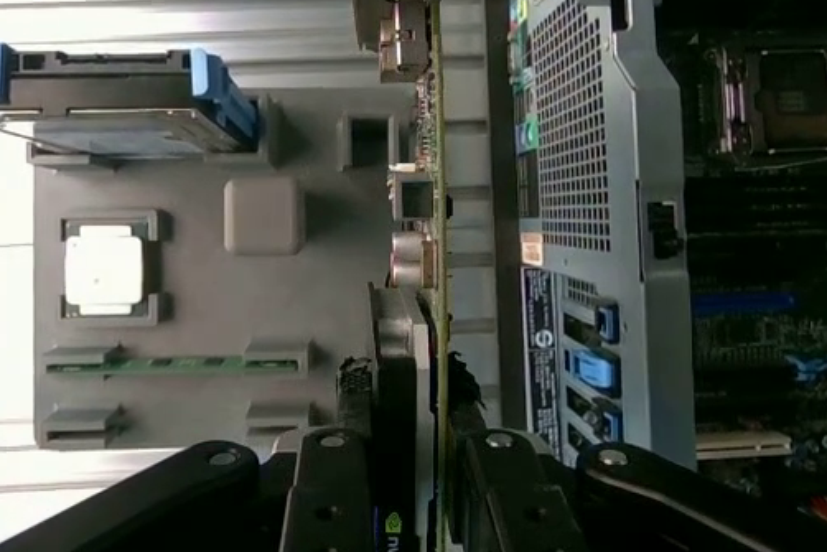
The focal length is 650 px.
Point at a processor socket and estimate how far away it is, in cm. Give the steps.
Location: (791, 94)
Endpoints: (785, 39), (791, 158)
Span in the image = √((791 − 785)² + (158 − 39)²) = 119 px
True span ≈ 7.1 cm
Depth = focal length × true span / span in the image = 650 × 7.1 / 119 = 38.8 cm
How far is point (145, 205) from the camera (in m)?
0.378
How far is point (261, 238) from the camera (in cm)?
24.1
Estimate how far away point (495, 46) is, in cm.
37.8
